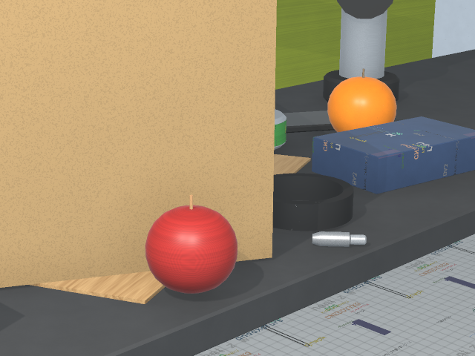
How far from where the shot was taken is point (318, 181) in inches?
36.33

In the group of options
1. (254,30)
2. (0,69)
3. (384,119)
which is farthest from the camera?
(384,119)

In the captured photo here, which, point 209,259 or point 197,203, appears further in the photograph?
point 197,203

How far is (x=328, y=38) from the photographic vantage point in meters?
2.064

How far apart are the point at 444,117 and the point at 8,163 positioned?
71.8cm

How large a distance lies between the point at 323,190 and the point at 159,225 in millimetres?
257

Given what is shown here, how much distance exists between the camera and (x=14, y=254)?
72.6cm

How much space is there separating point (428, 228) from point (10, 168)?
373mm

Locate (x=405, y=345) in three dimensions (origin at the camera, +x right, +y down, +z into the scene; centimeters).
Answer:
(33.9, 33.8, 200.1)

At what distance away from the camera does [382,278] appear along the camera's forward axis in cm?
233.6

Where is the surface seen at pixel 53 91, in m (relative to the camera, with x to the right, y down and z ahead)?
(-0.130, -0.061, 0.701)

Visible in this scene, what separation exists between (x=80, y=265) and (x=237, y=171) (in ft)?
0.453

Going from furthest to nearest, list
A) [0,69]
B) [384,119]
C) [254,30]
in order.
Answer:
1. [384,119]
2. [254,30]
3. [0,69]

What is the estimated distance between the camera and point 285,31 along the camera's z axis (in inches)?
77.41

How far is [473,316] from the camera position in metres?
2.136

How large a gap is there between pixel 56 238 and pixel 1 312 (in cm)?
7.0

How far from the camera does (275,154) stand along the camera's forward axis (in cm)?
108.8

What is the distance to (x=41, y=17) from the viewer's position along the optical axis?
0.684 metres

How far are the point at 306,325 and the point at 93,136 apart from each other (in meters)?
1.429

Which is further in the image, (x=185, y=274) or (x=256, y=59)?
(x=256, y=59)

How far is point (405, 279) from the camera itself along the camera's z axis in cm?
232.8

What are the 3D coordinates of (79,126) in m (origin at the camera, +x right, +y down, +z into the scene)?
(-0.114, -0.037, 0.714)
